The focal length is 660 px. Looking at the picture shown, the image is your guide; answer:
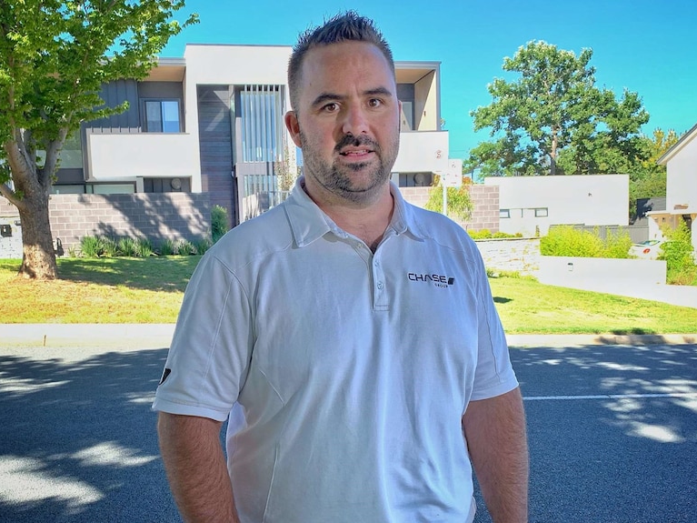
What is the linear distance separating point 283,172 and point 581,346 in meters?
12.6

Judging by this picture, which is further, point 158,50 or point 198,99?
point 198,99

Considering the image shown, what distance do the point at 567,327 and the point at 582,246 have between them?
7947 millimetres

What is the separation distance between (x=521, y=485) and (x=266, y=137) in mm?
21809

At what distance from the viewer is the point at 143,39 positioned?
1338 centimetres

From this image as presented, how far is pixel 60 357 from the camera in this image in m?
9.48

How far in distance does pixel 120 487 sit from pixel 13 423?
217 centimetres

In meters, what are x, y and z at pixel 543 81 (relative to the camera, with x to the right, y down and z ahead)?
(15.60, -14.37, 53.17)

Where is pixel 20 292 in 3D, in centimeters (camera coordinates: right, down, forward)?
(-645, 61, 1305)

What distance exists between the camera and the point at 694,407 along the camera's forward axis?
22.5ft

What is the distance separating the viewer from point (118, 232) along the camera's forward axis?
1839cm

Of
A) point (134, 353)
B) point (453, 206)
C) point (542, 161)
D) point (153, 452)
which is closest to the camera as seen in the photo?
point (153, 452)

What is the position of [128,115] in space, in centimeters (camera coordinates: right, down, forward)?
(-785, -519, 2370)

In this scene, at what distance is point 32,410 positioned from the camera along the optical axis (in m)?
6.61

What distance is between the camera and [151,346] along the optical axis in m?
10.5

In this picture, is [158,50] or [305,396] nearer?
[305,396]

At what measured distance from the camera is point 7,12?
1136 centimetres

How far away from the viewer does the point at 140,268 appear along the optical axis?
15750 millimetres

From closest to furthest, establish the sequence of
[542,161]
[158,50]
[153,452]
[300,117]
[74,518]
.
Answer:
[300,117], [74,518], [153,452], [158,50], [542,161]

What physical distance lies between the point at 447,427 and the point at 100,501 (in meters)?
3.44

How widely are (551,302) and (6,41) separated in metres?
12.7

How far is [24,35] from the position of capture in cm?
1101

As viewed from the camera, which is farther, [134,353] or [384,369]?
[134,353]
